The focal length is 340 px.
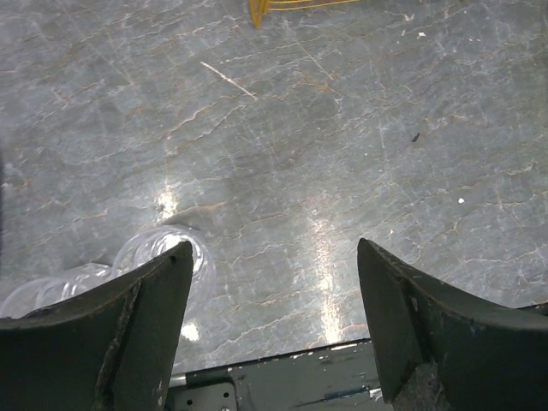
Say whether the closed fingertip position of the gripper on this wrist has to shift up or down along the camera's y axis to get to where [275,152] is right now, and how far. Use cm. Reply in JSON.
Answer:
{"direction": "up", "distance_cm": 7.8}

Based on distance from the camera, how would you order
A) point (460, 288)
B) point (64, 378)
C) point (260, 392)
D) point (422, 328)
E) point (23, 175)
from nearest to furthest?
1. point (64, 378)
2. point (422, 328)
3. point (23, 175)
4. point (260, 392)
5. point (460, 288)

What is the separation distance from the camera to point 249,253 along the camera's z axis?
0.373 metres

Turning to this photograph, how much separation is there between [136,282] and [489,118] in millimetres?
453

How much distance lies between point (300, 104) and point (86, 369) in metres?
0.344

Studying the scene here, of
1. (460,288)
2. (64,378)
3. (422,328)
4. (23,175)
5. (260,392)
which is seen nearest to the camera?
(64,378)

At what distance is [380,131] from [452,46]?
13.7 cm

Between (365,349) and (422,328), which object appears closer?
(422,328)

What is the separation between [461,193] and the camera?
0.409 metres

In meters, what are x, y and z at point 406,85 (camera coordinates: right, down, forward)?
(0.148, -0.141, 0.390)

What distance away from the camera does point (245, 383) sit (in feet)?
1.246

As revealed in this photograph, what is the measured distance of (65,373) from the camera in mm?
60

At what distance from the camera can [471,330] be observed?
62 mm

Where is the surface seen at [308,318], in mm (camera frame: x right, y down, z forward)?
(34, 131, 389)

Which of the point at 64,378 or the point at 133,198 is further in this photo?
the point at 133,198

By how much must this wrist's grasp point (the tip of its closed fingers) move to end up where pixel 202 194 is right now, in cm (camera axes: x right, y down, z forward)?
(-8.0, -3.2, 21.2)

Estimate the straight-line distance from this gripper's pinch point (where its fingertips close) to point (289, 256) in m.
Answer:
0.235

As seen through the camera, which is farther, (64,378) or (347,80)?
(347,80)

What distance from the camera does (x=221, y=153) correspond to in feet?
1.187

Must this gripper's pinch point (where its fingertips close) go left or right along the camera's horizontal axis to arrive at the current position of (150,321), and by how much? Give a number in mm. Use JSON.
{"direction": "left", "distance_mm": 36}

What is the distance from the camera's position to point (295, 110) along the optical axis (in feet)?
1.219

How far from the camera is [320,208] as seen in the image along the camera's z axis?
383 mm

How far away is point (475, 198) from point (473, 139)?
7.3cm

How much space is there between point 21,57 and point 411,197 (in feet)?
1.437

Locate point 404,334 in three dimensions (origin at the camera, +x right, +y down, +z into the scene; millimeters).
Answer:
(35, 36, 94)

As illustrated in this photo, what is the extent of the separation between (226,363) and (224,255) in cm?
12.4

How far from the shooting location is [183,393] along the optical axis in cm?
36.5
